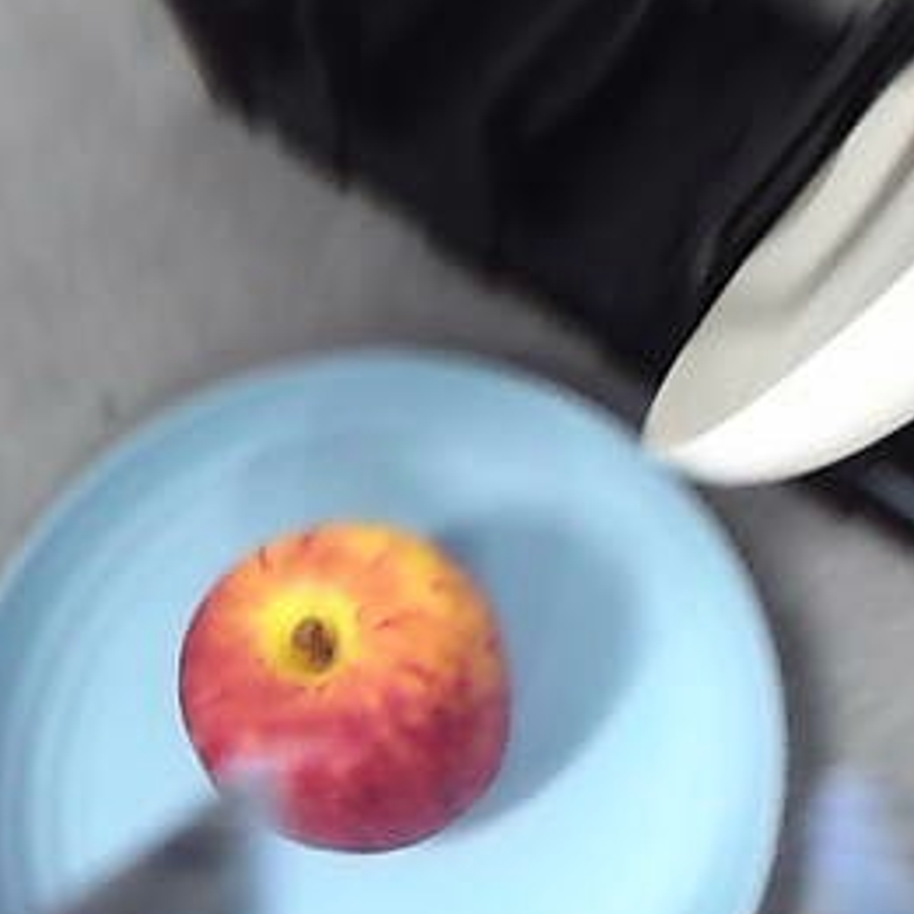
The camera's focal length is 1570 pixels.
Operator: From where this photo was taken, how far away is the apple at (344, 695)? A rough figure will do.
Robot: About 13 in
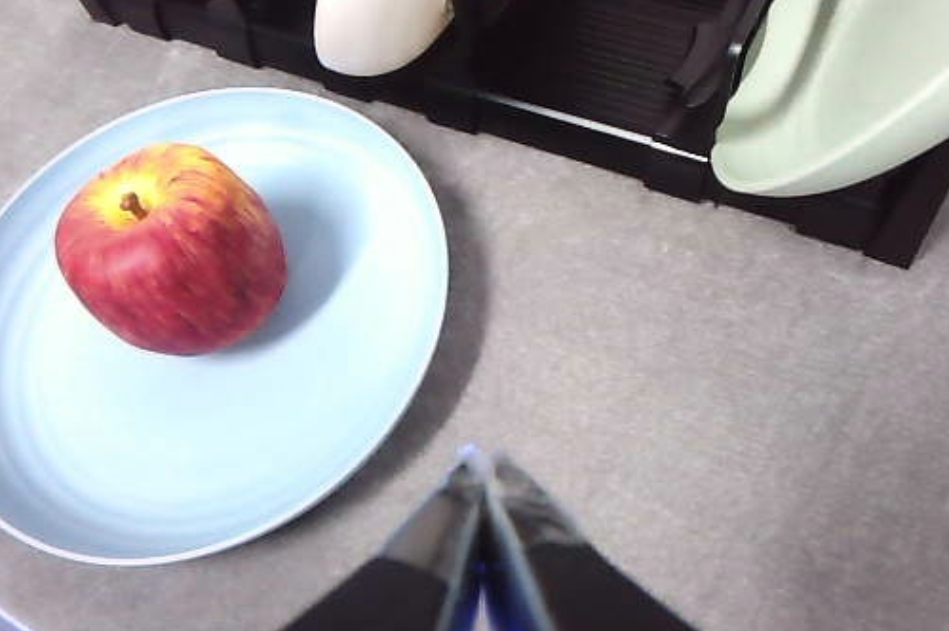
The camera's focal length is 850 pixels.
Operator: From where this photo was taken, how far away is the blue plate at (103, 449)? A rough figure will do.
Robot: About 13 in
